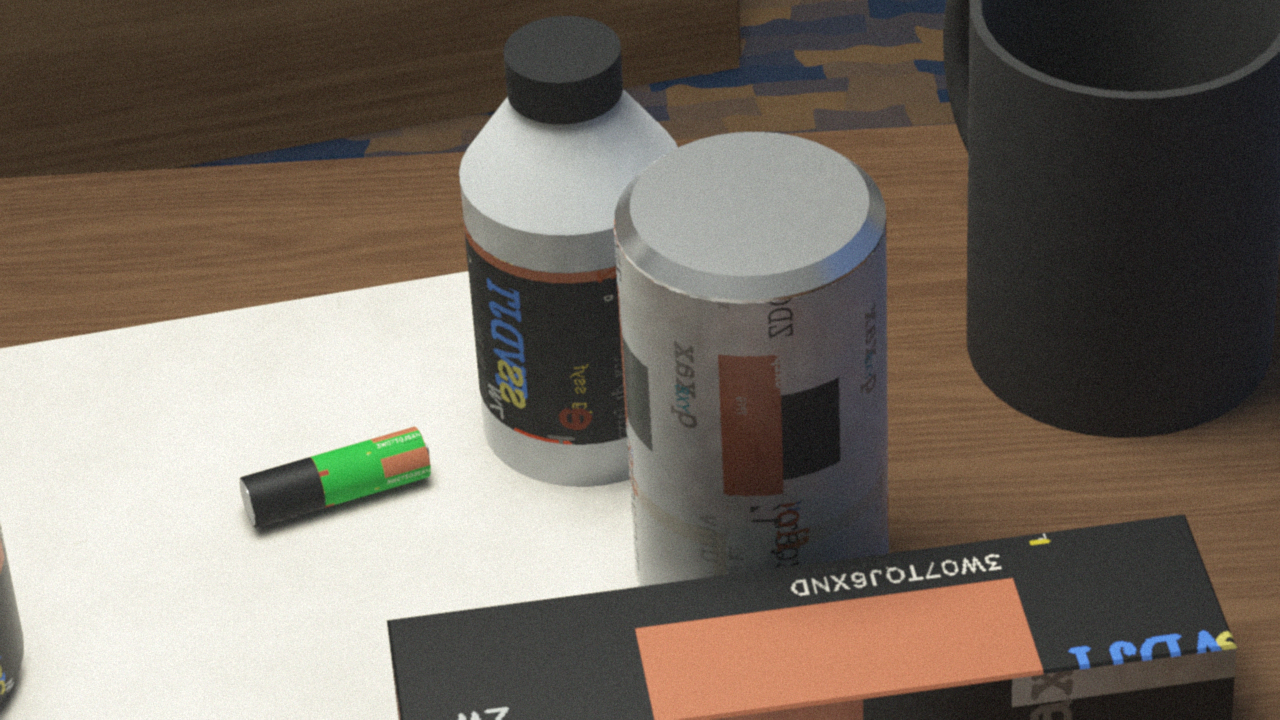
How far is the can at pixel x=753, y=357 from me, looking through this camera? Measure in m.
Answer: 0.919
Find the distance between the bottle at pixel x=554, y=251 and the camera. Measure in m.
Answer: 0.988
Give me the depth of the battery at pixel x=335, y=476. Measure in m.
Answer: 1.028
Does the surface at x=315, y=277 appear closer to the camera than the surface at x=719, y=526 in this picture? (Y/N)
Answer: N
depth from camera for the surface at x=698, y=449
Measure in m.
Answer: 0.941
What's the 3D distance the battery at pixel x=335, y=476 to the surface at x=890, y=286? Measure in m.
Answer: 0.178
